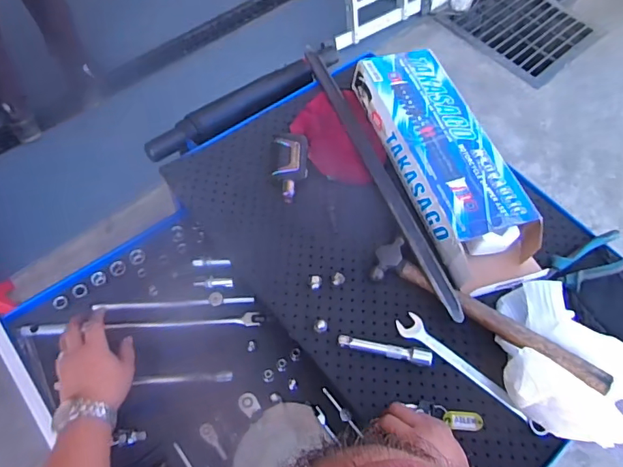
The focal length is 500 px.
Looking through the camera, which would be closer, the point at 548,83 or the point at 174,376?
the point at 174,376

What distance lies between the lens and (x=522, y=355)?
623mm

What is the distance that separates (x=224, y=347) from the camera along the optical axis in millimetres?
738

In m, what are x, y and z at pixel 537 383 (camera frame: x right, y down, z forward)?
(0.271, 0.179, 0.597)

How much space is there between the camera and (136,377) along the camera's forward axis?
70.9 cm

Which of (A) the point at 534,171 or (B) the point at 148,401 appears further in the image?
(A) the point at 534,171

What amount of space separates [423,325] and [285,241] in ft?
0.763

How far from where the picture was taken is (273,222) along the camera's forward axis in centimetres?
75.6

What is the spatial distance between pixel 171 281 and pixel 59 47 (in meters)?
1.487

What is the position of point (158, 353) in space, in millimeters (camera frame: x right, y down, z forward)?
(-225, 177, 733)

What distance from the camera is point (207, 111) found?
90.2cm

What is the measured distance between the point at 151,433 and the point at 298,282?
0.291 meters

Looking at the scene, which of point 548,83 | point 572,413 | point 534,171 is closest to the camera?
point 572,413

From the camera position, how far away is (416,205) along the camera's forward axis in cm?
76.5

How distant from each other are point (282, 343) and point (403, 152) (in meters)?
0.344

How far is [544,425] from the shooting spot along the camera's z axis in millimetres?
622

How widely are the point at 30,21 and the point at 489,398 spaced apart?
1863 millimetres

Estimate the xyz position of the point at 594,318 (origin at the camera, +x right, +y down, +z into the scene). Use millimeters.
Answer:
(405, 122, 714)

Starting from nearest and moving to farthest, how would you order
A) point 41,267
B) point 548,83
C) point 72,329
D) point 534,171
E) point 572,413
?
point 572,413 → point 72,329 → point 41,267 → point 534,171 → point 548,83

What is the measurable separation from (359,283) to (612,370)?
34.1 centimetres

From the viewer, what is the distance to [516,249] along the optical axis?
0.735 meters

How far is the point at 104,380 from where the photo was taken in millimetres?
634

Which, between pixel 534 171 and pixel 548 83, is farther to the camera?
pixel 548 83
